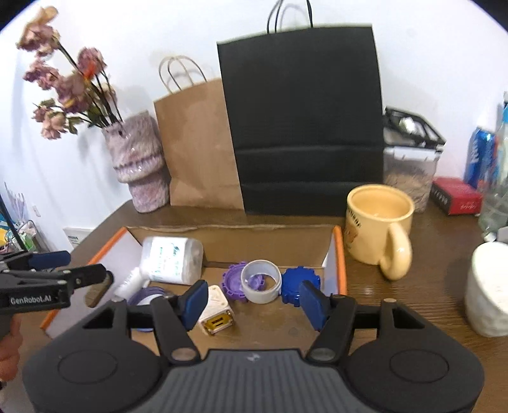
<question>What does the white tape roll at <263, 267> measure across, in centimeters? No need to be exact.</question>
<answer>5 cm</answer>
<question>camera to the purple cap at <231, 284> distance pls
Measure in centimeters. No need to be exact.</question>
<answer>29 cm</answer>
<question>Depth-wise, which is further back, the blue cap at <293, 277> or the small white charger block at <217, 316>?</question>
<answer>the blue cap</answer>
